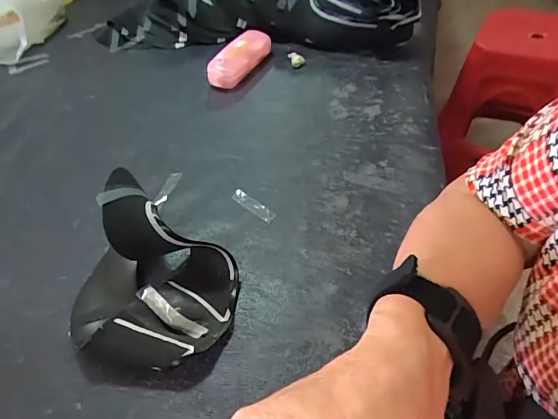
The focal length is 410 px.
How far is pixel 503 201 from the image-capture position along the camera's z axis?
10.89 inches

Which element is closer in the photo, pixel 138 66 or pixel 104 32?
pixel 138 66

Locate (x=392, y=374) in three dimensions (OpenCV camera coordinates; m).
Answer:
(0.042, 0.062, 0.158)

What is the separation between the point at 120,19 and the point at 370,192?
57.2 cm

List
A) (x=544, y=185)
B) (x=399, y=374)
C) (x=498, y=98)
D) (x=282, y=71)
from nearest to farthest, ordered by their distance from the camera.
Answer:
1. (x=399, y=374)
2. (x=544, y=185)
3. (x=282, y=71)
4. (x=498, y=98)

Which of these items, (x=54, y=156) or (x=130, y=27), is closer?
(x=54, y=156)

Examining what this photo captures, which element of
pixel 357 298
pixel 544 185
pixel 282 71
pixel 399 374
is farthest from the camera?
pixel 282 71

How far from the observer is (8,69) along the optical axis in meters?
0.708

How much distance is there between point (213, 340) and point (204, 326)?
0.017 m

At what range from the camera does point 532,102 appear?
109.3 centimetres

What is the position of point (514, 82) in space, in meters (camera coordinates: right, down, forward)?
(0.576, -0.312, 1.050)

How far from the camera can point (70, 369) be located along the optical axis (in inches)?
13.81

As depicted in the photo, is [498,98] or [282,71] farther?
[498,98]

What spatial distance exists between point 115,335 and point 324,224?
235mm

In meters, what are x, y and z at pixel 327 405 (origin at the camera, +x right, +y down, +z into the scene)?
(0.017, 0.071, 0.148)

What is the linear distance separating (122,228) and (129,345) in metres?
0.101

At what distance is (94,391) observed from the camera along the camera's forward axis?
1.108 ft

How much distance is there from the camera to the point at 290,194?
0.475 m

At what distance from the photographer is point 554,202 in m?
0.251

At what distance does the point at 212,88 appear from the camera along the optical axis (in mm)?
583

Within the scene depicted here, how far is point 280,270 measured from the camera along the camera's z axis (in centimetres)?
41.5

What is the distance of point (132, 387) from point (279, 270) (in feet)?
0.561

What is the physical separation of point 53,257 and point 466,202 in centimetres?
40.7
